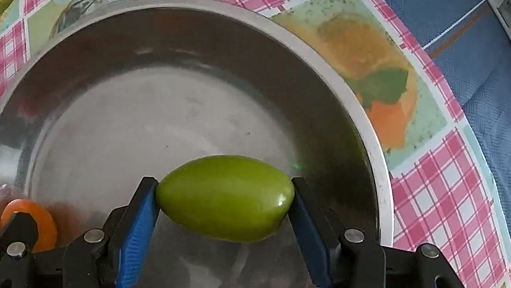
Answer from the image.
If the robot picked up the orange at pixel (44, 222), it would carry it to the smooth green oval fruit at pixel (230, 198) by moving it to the right in the frame.
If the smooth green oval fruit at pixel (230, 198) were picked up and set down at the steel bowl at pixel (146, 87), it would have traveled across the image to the left.
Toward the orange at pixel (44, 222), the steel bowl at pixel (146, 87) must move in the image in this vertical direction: down.
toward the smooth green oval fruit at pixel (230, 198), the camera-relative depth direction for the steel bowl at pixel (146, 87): closer
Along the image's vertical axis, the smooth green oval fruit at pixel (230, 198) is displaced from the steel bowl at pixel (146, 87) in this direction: down.
